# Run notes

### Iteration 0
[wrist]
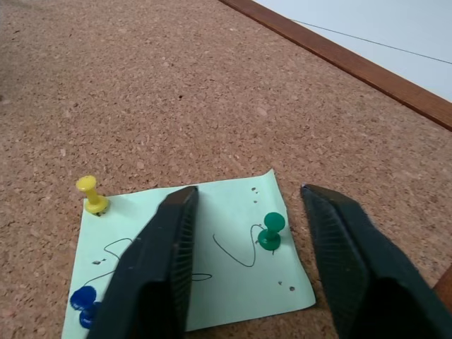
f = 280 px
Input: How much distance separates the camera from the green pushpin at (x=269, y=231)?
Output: About 9.1cm.
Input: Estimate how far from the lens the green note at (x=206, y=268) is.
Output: About 9.1cm.

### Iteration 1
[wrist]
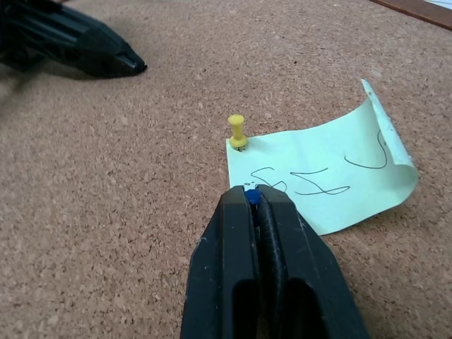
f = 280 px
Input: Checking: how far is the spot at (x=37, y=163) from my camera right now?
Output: About 13.5cm.
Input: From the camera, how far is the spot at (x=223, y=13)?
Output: About 21.1cm.
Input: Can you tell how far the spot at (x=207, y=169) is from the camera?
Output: About 11.9cm.
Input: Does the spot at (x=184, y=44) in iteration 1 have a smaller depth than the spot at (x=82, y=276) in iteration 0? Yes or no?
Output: No.

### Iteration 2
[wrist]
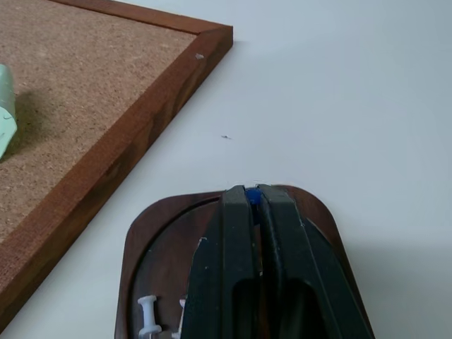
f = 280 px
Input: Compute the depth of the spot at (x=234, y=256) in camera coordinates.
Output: About 6.3cm.
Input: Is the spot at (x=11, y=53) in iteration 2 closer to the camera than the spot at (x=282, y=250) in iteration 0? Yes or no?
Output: No.
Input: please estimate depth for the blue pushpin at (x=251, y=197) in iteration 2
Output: About 9.1cm.
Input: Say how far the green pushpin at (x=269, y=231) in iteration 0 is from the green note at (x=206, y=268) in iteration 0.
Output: About 2.4cm.
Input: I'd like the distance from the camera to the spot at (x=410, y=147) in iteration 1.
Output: About 11.3cm.
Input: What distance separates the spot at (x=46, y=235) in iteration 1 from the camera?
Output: About 10.9cm.
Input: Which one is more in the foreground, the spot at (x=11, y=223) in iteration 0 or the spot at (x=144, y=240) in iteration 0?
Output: The spot at (x=144, y=240) in iteration 0.
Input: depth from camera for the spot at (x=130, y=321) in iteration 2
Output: About 10.1cm.
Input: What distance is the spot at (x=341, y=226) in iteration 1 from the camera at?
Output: About 9.6cm.
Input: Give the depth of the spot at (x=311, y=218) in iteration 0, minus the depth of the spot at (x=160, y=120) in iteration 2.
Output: -6.1cm.
